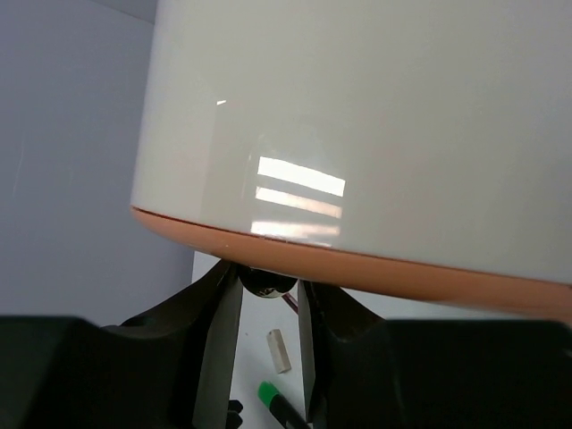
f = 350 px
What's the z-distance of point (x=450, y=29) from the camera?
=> 2.6 inches
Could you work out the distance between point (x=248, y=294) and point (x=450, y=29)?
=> 20.4 inches
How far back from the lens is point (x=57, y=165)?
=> 25.0 inches
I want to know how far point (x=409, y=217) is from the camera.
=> 2.6 inches
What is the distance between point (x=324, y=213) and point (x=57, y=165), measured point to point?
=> 28.1 inches
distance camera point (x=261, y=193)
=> 2.9 inches
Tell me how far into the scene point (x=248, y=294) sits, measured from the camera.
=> 21.7 inches
